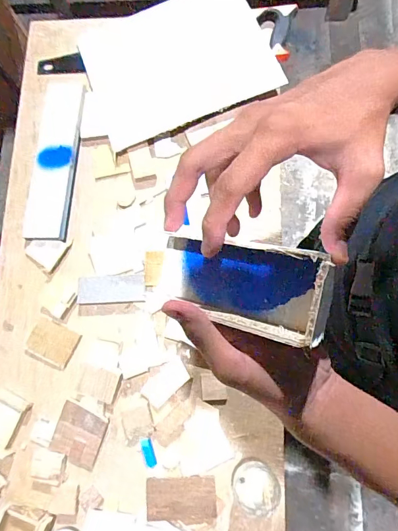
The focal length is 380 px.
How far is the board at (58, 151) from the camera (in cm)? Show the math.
Opposite edges: (68, 81), (43, 240)
Physical span ≈ 30.7 cm
Span in pixels = √((68 − 43)² + (240 − 81)²) = 161 px
Depth = focal length × physical span ÷ span in pixels = 380 × 30.7 ÷ 161 = 72.5 cm
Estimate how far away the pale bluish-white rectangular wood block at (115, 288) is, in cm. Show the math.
Opposite edges: (77, 293), (145, 287)
Physical span ≈ 12.0 cm
Span in pixels = √((145 − 77)² + (293 − 287)²) = 68 px
Depth = focal length × physical span ÷ span in pixels = 380 × 12.0 ÷ 68 = 67.1 cm
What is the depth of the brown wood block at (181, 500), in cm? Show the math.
Opposite edges: (146, 500), (216, 500)
Physical span ≈ 11.1 cm
Span in pixels = 216 − 146 = 70 px
Depth = focal length × physical span ÷ span in pixels = 380 × 11.1 ÷ 70 = 60.3 cm
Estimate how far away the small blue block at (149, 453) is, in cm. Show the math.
Opposite edges: (143, 438), (152, 468)
Physical span ≈ 5.1 cm
Span in pixels = √((152 − 143)² + (468 − 438)²) = 31 px
Depth = focal length × physical span ÷ span in pixels = 380 × 5.1 ÷ 31 = 62.5 cm
